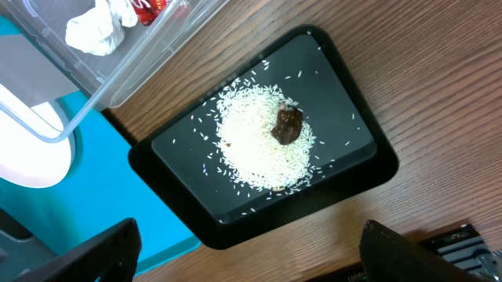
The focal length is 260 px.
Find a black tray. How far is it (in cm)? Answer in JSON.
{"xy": [227, 218], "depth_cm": 38.2}
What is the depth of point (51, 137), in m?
0.237
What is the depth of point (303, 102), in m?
0.287
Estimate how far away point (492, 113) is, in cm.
26.2
